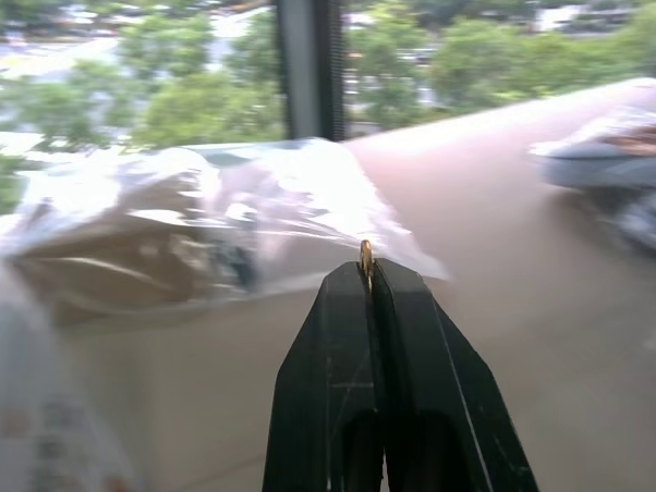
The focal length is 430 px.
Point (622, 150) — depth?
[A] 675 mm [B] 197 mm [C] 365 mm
C
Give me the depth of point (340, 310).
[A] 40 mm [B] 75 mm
B
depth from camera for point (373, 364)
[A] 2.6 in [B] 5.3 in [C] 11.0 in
A
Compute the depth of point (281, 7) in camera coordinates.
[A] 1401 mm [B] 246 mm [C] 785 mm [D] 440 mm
C
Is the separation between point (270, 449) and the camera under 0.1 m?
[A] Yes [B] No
A
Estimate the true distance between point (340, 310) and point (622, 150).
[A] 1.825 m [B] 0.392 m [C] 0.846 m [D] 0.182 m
B
